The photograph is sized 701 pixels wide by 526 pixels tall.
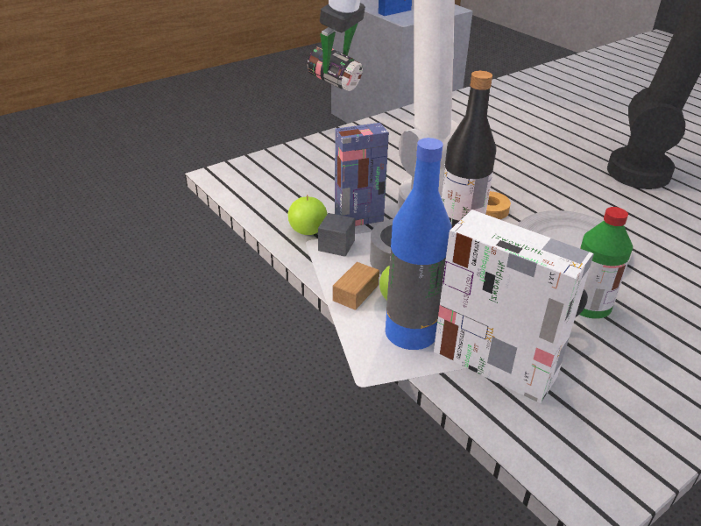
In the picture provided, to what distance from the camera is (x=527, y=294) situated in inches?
31.22

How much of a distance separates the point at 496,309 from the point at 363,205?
1.321 feet

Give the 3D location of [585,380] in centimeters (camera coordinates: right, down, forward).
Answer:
(31.7, 15.8, 90.3)

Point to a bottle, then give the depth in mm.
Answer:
(605,262), 942 mm

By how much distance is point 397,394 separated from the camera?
6.423 ft

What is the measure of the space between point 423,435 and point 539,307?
1.132 m

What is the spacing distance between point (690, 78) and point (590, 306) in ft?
1.679

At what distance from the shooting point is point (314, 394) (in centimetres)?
195.4

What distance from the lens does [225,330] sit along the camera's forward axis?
7.089 ft

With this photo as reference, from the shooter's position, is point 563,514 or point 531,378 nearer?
point 563,514

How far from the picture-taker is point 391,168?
1358 millimetres

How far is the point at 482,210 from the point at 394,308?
0.265m

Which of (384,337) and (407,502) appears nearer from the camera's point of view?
(384,337)

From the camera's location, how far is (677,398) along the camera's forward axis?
2.887ft

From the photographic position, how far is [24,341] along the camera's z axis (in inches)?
82.83

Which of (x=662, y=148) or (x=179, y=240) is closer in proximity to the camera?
(x=662, y=148)

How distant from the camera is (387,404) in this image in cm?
192.8

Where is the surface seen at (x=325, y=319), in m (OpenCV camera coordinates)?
(-0.083, 0.187, 2.214)

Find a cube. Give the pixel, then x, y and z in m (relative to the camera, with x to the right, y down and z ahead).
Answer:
(336,234), at (-0.022, -0.046, 1.092)

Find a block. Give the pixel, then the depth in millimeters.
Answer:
[355,285], 1004 millimeters
